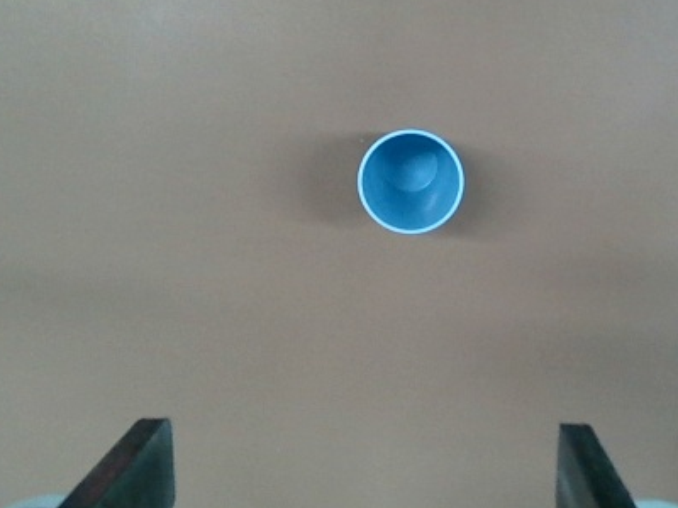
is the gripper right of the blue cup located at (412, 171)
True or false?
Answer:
False.
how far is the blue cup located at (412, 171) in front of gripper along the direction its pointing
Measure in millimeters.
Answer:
436 mm.
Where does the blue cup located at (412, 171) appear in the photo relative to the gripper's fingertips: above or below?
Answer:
Above.
